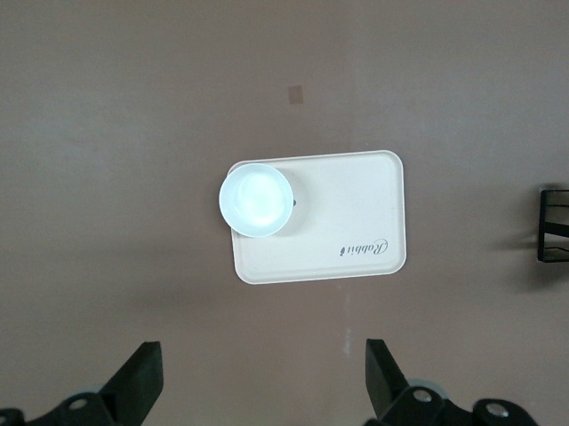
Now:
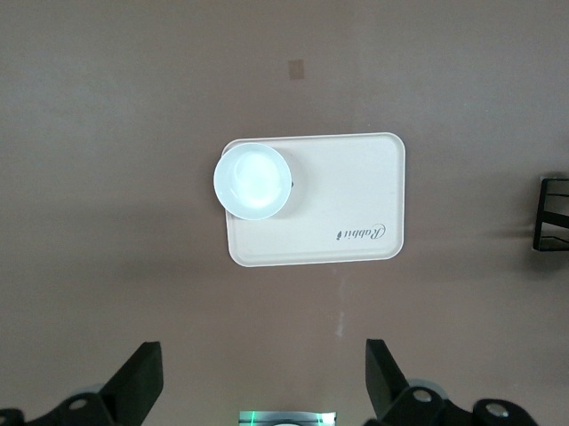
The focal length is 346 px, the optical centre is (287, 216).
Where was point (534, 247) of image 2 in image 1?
[539, 258]
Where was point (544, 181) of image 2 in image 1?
[543, 192]
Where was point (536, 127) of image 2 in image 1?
[530, 140]
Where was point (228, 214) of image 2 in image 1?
[234, 232]
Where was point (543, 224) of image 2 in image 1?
[546, 234]
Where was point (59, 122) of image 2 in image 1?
[75, 151]
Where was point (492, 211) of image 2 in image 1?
[493, 224]
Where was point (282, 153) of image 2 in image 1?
[284, 172]
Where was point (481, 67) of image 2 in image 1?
[472, 86]
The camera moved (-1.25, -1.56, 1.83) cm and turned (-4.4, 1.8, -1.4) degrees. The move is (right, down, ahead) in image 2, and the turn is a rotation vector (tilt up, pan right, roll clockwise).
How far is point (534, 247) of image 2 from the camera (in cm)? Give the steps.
In image 1: (539, 258)
Lens distortion: small
With the camera's turn undone = (539, 258) rotated by (4.4, -1.8, 1.4) degrees = (520, 236)
Disparity in x = 520 - 534 = -14 px
Pixels from centre = 520 - 287 = 233 px
Depth = (focal length · move right - pixels from centre · move ahead) / disparity = (346 · (-1.25) - 233 · 1.83) / (-14) = (-432.5 - 426.39) / (-14) = -858.89 / (-14) = 61.3 cm
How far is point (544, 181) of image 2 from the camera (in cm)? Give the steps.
In image 1: (543, 192)
Lens distortion: small
With the camera's turn undone = (543, 192) rotated by (4.4, -1.8, 1.4) degrees = (529, 172)
Disparity in x = 529 - 544 = -15 px
Pixels from centre = 529 - 287 = 242 px
Depth = (focal length · move right - pixels from centre · move ahead) / disparity = (346 · (-1.25) - 242 · 1.83) / (-15) = (-432.5 - 442.86) / (-15) = -875.36 / (-15) = 58.4 cm
